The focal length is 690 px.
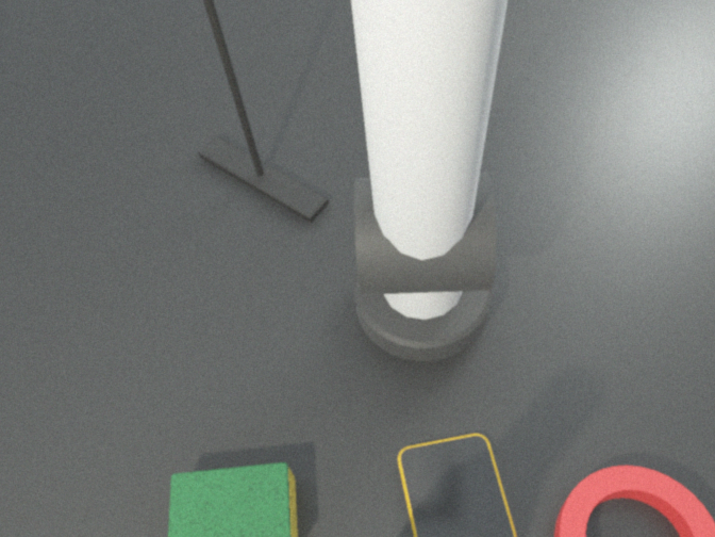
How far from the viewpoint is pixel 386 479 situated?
1.854 feet

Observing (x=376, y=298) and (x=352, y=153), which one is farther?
(x=352, y=153)

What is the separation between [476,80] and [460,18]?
0.051 meters

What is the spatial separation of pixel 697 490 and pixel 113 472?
18.55 inches

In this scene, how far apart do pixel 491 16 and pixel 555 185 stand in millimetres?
427

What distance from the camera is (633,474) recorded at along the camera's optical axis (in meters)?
0.531

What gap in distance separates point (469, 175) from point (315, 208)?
0.297m

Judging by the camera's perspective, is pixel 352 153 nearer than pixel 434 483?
No

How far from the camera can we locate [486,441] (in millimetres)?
568

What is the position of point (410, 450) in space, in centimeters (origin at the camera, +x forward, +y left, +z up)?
(56.8, -4.3, -14.8)

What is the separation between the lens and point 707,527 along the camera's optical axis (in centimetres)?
50.8

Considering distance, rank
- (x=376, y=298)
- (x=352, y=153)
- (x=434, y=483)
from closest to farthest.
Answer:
(x=434, y=483), (x=376, y=298), (x=352, y=153)

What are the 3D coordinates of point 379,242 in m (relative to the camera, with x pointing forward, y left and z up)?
(0.509, -0.016, 0.019)

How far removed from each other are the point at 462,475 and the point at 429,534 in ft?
0.172

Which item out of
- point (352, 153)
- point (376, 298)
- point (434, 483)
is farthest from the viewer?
point (352, 153)

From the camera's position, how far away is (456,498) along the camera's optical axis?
546mm

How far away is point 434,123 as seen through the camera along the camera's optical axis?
35.9 centimetres

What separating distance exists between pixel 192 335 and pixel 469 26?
436 mm

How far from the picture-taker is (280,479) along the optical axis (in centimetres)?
53.1

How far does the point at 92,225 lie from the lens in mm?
727

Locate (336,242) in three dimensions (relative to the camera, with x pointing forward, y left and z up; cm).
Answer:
(69.1, 2.1, 2.6)

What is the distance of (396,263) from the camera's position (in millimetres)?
514
